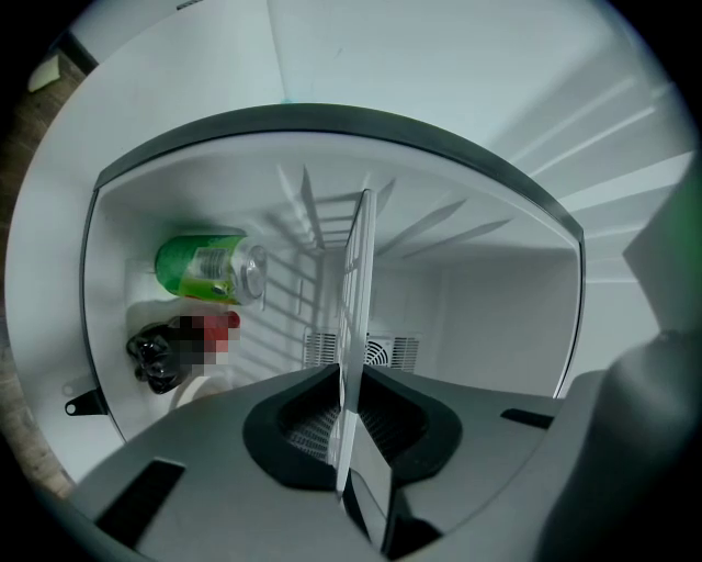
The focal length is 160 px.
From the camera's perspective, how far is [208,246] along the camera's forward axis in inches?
4.34

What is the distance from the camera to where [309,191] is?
85 millimetres

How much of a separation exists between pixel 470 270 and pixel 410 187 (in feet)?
0.680

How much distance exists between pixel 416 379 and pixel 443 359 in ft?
0.768

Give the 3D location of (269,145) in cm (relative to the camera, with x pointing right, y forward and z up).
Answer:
(-3.4, 5.3, 5.7)

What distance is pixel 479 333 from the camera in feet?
0.618

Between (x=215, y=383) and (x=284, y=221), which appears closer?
(x=284, y=221)

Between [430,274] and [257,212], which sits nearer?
[257,212]

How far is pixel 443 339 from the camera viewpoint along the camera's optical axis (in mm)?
265

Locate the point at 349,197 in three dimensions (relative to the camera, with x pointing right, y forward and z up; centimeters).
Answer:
(-0.1, 8.9, 4.9)

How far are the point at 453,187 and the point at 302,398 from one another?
0.121 meters

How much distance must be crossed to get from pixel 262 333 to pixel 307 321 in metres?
0.080

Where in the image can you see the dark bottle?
(155, 355)

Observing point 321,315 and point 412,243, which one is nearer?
point 412,243

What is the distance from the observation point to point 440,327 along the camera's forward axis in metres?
0.274

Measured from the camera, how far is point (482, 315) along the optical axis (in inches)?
7.43

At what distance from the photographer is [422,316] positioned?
0.279 meters

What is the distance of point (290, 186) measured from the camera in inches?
3.13

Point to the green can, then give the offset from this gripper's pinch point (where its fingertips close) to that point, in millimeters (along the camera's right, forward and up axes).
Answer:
(208, 267), offset (-120, -3, 65)
